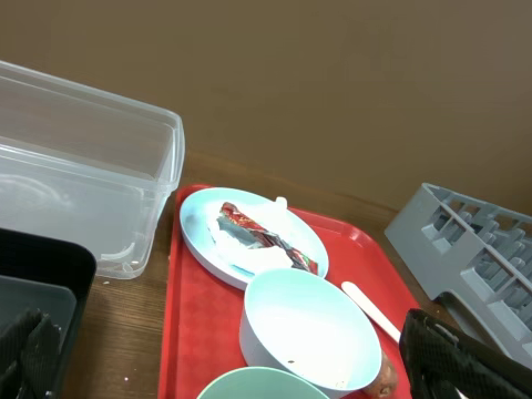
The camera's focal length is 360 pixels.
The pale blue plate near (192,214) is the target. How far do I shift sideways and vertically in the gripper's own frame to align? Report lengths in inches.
You'd move 1.7in left and 5.0in down.
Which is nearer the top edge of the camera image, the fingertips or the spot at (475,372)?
The fingertips are closer to the top edge than the spot at (475,372).
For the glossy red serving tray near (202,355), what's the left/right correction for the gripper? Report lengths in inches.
Roughly 0.8in left.
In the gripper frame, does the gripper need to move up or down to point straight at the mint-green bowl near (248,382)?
Move the gripper down.
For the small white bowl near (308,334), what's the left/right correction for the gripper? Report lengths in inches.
Roughly 2.8in right.
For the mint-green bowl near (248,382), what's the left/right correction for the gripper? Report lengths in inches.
Roughly 0.5in right.
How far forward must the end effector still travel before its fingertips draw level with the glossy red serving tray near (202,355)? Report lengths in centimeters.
Estimated 13.2cm.
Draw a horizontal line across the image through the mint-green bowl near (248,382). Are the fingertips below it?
No.
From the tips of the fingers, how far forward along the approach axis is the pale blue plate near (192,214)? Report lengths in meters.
Roughly 0.300m.
